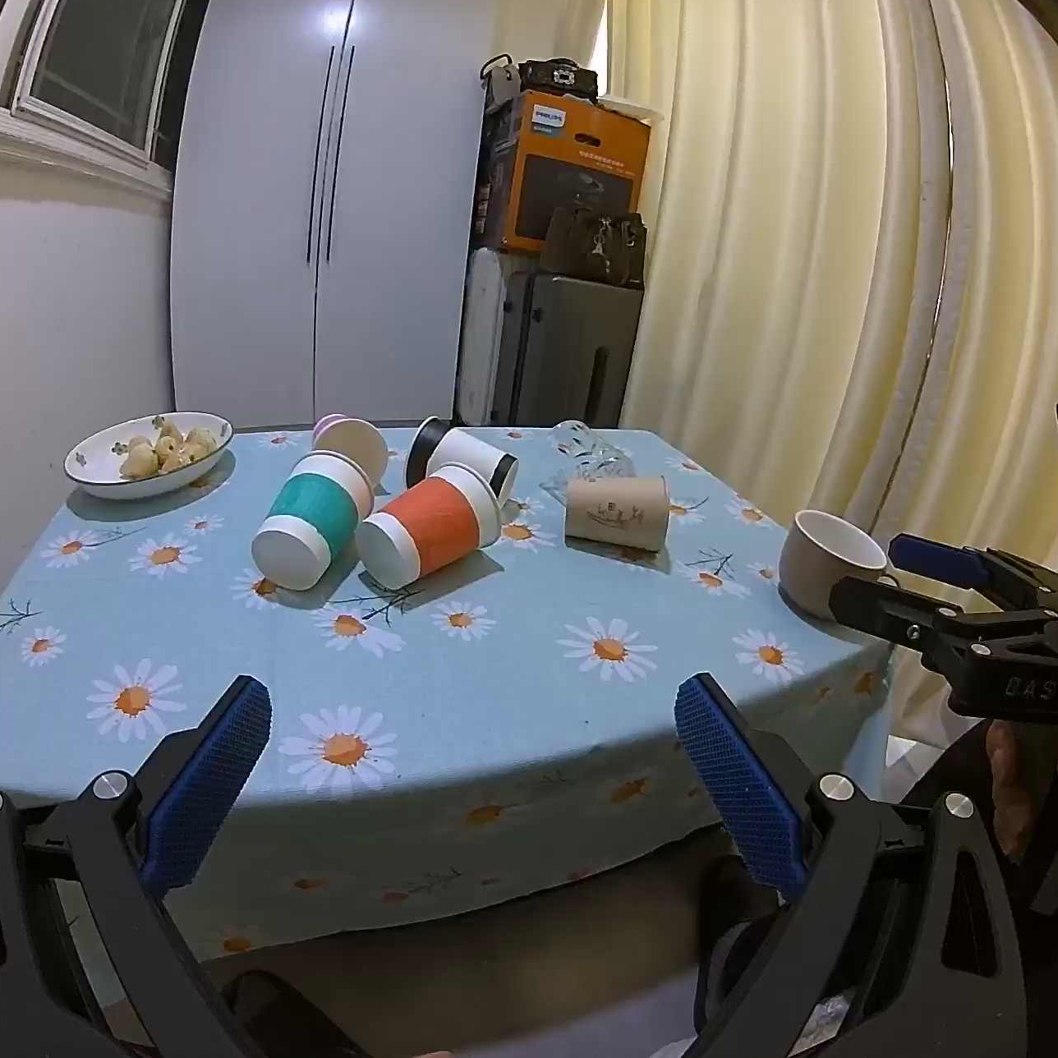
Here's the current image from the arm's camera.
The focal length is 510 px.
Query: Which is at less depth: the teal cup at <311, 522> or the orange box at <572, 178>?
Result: The teal cup is in front.
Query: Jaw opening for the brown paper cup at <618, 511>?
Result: The brown paper cup at <618, 511>: about 60 mm.
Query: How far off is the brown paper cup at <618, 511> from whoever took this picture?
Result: 416 mm from the camera.
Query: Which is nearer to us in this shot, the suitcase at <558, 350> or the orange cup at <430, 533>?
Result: The orange cup is the nearer one.
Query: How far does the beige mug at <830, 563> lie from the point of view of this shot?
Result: Around 342 mm.
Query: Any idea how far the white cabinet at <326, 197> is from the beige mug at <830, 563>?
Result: That's roughly 1649 mm.
